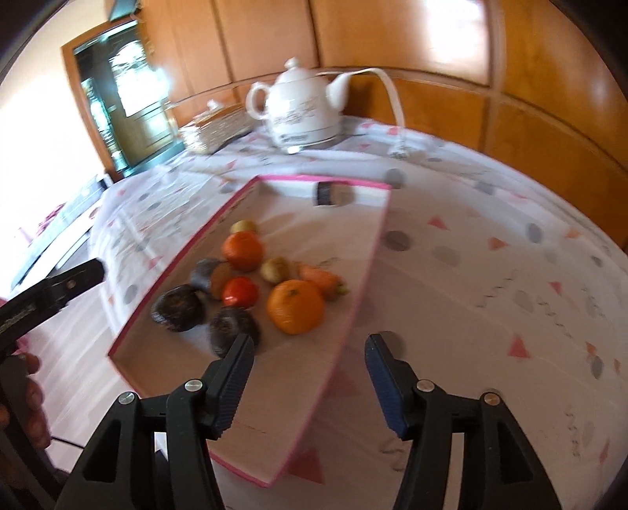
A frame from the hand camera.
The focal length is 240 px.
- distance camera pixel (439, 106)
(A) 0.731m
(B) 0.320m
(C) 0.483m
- B
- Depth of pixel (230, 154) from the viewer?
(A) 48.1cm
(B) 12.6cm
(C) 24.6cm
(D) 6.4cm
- A
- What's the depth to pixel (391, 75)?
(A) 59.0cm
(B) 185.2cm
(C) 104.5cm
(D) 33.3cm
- D
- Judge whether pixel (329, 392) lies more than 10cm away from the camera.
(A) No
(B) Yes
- B
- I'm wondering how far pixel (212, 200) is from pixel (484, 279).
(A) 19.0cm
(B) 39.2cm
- B
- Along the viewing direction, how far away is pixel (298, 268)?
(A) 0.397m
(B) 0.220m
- B
